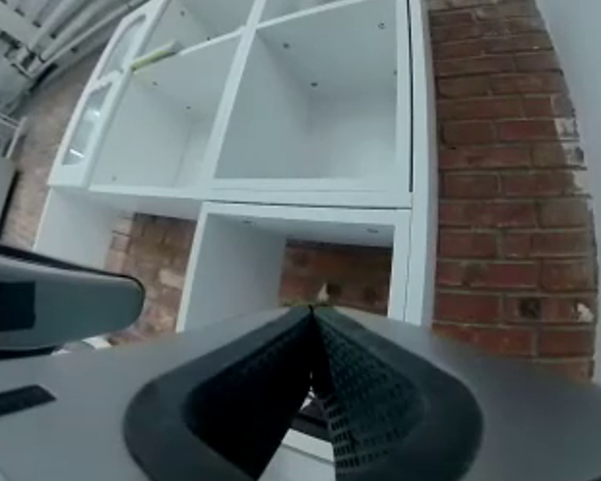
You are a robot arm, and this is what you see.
How far is the shelf at pixel (x=280, y=181) from me, looking through this camera?
[1] 34.4 centimeters [2] 7.6 centimeters [3] 16.2 centimeters [4] 3.6 centimeters
-> 1
Please compute the straight-line distance between pixel (x=90, y=224) and the shelf at pixel (x=280, y=181).
[1] 170.5 centimeters [2] 80.9 centimeters [3] 38.4 centimeters [4] 18.2 centimeters
-> 2
Is pixel (x=189, y=80) at a shallower depth than pixel (x=167, y=295)?
[1] No [2] Yes
-> 2
Report the depth value at pixel (x=90, y=224).
[1] 157.5 centimeters [2] 296.2 centimeters [3] 557.2 centimeters [4] 83.7 centimeters
-> 4
